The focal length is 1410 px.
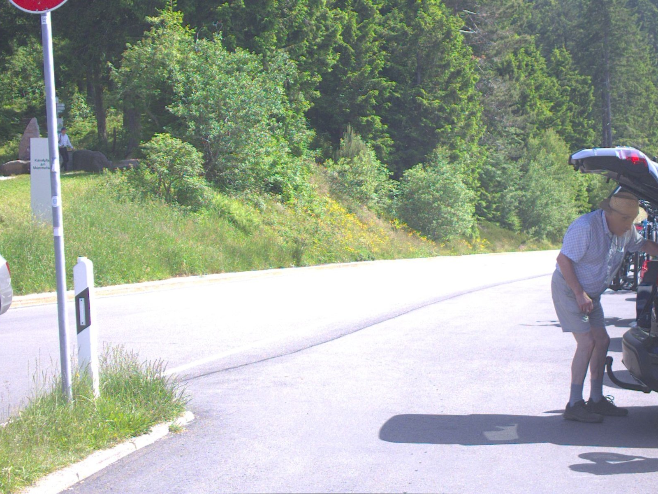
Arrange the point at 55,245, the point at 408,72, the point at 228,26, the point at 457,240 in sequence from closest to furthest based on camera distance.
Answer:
the point at 55,245, the point at 228,26, the point at 457,240, the point at 408,72

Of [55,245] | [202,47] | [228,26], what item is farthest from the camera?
[228,26]

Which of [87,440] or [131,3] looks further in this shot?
[131,3]

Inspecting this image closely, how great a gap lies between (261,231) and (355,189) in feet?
59.4

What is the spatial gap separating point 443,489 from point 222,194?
40074 mm

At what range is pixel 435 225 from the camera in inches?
2942

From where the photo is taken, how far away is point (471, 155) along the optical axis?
78.2m

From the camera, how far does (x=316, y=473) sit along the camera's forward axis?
829 cm

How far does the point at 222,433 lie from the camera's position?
31.5 ft

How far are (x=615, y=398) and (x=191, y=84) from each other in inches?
1617

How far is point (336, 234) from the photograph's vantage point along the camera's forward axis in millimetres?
55510

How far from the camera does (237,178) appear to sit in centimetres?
5440

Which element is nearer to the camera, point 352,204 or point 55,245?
point 55,245

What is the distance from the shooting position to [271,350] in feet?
51.0

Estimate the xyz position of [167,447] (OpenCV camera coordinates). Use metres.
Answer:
(-1.04, 1.28, 9.04)

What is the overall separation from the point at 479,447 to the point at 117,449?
2.35 m

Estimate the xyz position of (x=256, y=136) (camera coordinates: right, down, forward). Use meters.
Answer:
(-2.62, -3.98, 51.17)

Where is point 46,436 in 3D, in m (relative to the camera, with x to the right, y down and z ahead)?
(-1.70, 1.13, 8.51)

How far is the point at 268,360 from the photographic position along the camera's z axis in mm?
14508

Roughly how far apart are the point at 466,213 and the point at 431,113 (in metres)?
10.1

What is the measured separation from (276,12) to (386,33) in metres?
17.2

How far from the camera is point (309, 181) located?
58.3m

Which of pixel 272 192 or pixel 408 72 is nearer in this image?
pixel 272 192
